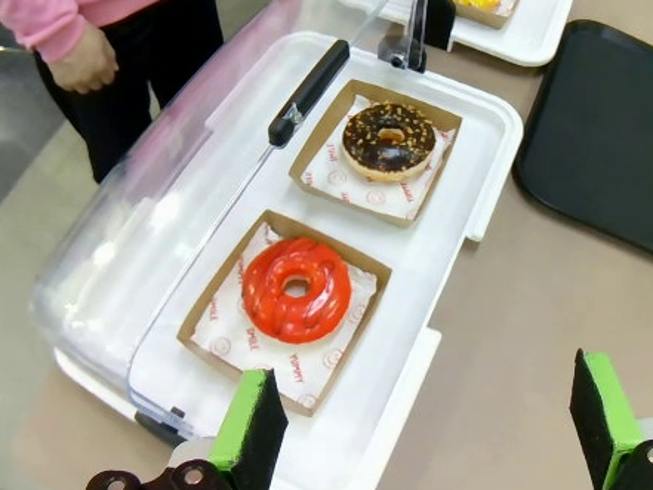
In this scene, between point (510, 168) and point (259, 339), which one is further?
point (510, 168)

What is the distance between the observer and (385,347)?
0.45m

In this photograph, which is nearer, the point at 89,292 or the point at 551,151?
the point at 89,292

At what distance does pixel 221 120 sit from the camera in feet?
1.14

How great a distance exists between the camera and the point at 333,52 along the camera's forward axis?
34.3 centimetres

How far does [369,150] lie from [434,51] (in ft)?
0.66

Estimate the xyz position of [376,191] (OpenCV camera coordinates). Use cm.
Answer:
(4.9, -5.2, 52.2)

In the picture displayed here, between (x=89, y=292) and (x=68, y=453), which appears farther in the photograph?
(x=68, y=453)

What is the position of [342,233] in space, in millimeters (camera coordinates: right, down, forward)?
(15, -11, 505)

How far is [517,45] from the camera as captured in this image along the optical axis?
0.62 metres

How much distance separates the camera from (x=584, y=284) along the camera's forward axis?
47.5 cm

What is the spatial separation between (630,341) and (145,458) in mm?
449

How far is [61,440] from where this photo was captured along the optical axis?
421 mm

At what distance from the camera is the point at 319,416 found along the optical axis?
16.68 inches

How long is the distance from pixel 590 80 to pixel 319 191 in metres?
0.39

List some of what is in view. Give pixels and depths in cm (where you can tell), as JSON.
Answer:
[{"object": "shiny red ring donut", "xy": [298, 287]}, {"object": "white plastic tray", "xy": [407, 339], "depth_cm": 45.2}, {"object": "low brown cardboard box", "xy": [203, 301], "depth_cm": 44.7}, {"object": "chocolate donut", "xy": [385, 138], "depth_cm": 52.3}]

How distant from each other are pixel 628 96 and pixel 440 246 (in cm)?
34.9

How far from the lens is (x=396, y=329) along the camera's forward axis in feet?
1.50
